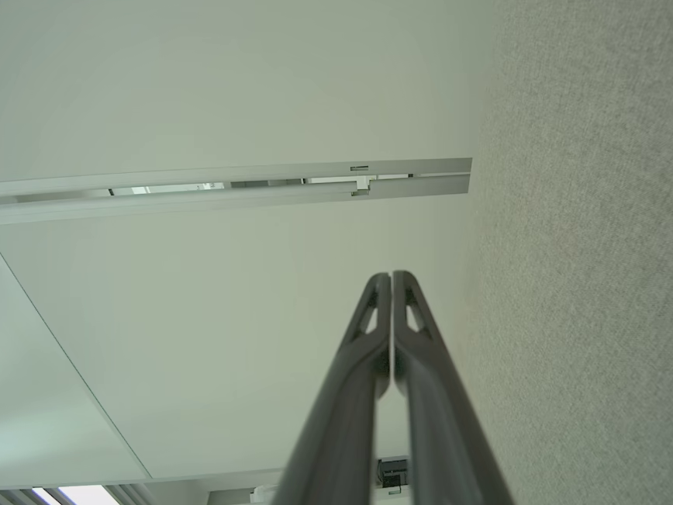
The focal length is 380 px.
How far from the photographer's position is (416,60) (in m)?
0.636

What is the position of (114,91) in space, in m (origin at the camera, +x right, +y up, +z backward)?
(-0.377, 0.274, -0.683)

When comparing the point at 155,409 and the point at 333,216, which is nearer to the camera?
the point at 333,216

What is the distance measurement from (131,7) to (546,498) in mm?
805

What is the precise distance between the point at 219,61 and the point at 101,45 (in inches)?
7.35

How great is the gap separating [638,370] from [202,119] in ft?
2.373

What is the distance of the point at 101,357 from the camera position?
1.017m

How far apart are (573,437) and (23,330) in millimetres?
1143

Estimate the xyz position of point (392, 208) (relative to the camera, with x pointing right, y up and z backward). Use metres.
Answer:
(0.117, 0.092, -0.791)

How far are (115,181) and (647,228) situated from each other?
0.835 meters

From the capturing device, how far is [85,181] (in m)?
0.763

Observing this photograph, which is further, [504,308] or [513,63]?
[504,308]

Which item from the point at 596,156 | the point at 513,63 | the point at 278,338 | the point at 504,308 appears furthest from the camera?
the point at 278,338

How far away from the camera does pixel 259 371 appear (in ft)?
3.468

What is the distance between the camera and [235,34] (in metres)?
0.629

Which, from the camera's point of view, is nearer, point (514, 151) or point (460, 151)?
point (514, 151)

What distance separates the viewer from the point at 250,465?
129.6 cm

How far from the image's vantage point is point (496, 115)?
0.310m

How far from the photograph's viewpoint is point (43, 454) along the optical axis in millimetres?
1233

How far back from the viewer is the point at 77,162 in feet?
2.464

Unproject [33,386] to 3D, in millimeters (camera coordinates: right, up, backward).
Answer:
(-789, -351, -1058)

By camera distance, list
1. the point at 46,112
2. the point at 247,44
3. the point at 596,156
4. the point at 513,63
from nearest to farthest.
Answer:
the point at 596,156, the point at 513,63, the point at 247,44, the point at 46,112

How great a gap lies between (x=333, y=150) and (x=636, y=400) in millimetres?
643
